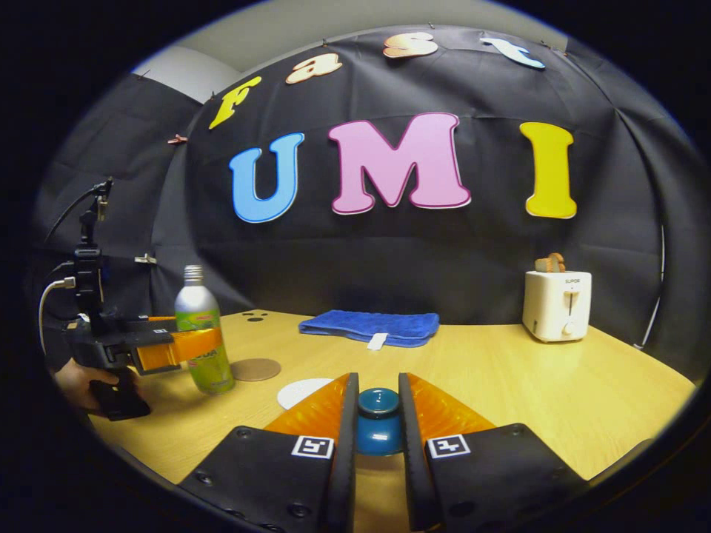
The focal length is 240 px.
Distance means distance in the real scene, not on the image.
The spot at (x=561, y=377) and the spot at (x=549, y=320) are 171mm apart.
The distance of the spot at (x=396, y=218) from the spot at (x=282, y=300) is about 537mm.
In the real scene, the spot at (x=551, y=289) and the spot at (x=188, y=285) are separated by 609mm, point to point.
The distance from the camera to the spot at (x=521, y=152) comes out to 441mm.
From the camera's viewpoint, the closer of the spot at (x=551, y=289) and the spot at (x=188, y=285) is the spot at (x=188, y=285).
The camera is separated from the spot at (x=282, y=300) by 859mm.
